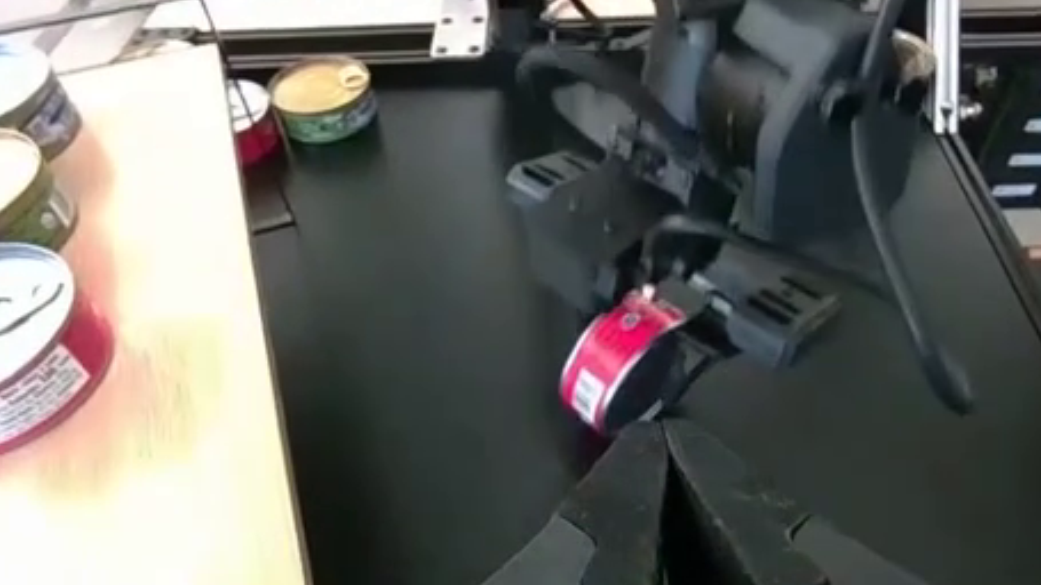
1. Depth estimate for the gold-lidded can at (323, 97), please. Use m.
0.641 m.
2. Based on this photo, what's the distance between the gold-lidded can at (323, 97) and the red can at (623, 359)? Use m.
0.450 m.
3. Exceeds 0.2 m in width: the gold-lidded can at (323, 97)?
No.
